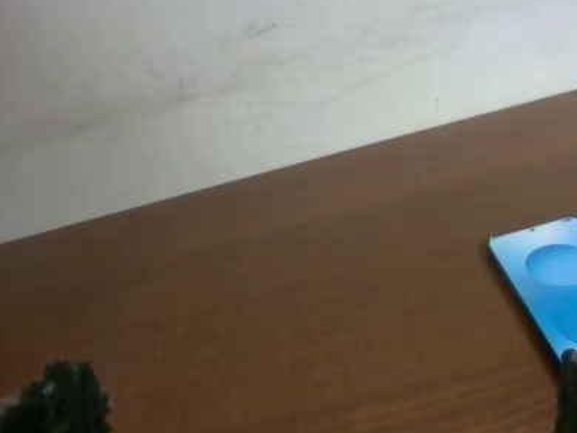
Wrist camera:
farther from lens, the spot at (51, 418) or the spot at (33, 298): spot at (33, 298)
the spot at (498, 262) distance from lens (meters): 0.347
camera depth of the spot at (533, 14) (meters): 0.530
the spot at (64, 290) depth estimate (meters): 0.531
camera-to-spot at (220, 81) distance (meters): 0.585
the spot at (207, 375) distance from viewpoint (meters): 0.354
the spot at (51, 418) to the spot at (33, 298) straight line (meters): 0.514
